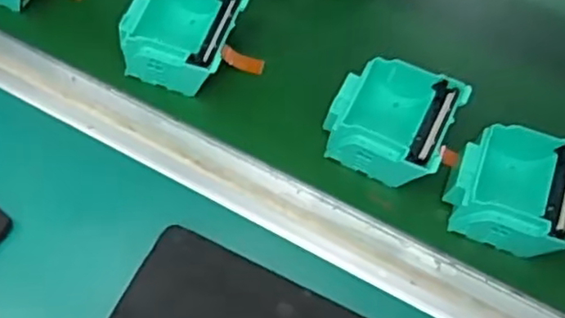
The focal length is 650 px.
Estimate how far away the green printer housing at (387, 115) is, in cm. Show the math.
Opposite edges: (418, 67), (370, 179)
Actual size ≈ 8.3 cm
Size in the image = √((418 - 370)² + (179 - 67)²) = 122 px
Distance from the camera = focal length · actual size / size in the image = 650 · 8.3 / 122 = 44.2 cm
